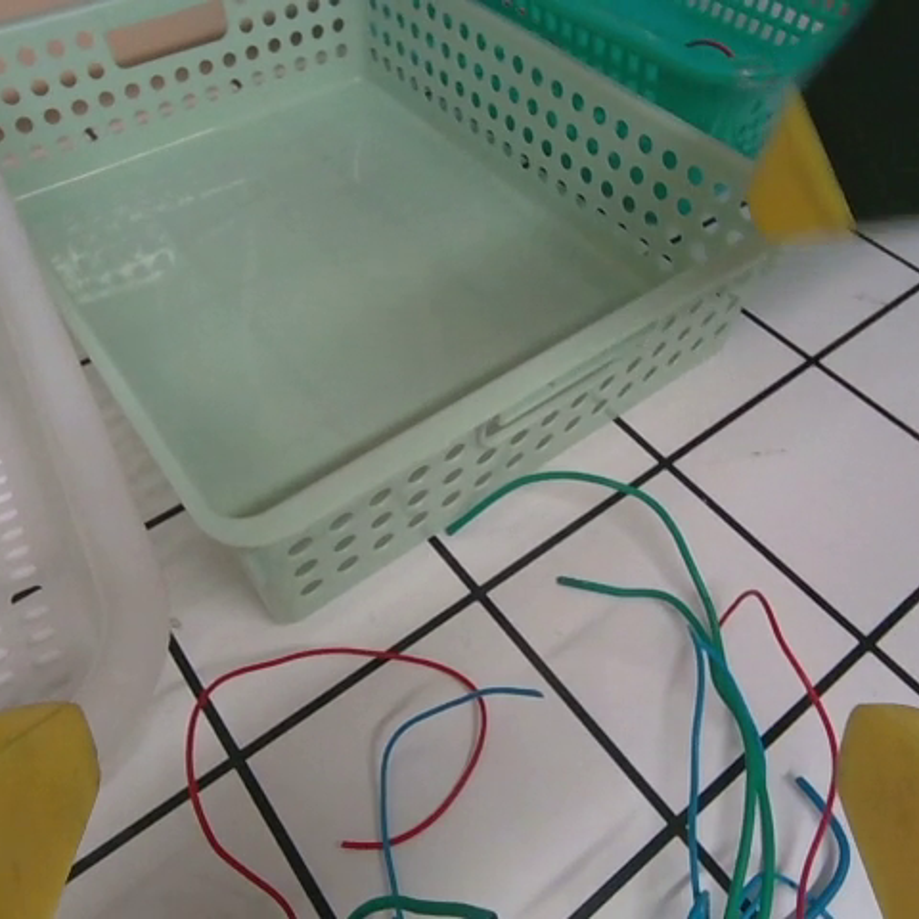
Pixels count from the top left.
Question: am I lined up on the pale green basket at pixel (372, 249) to within 2 centimetres
Answer: no

Question: From the tips of the fingers, how far forward along the approach axis is the pale green basket at pixel (372, 249)? A rough figure will do. Spell it out.
Answer: thirty-three centimetres

Question: Q: in the gripper's own frame, how should the end effector translate to align with the teal basket at pixel (713, 62)? A rough figure will do. Spell it out.
Answer: right: ten centimetres, then up: eight centimetres

Question: gripper has to go right for the white basket at pixel (6, 588)?
Answer: no

Question: How much more must the gripper move forward for its fingers to be level with the teal basket at pixel (713, 62)? A rough figure will do. Spell it out.
Answer: twenty-eight centimetres

